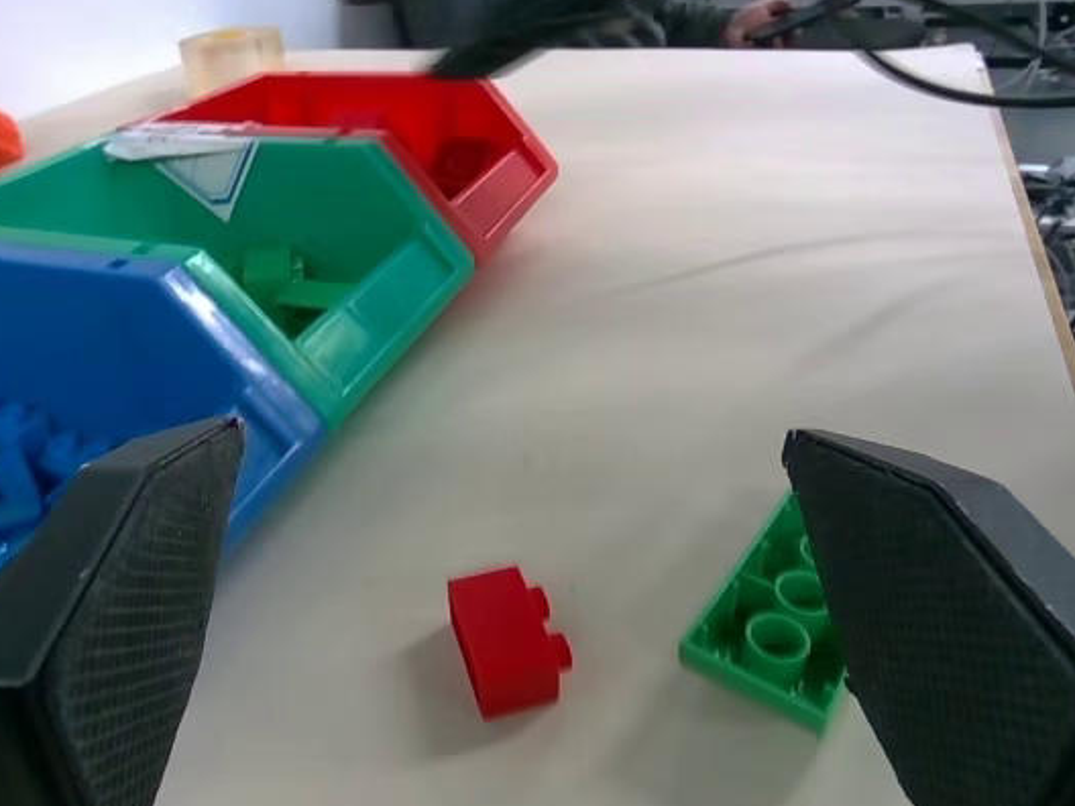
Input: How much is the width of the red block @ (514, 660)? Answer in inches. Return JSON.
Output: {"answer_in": 0.8}
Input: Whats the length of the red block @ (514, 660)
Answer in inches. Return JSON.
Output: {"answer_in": 1.3}
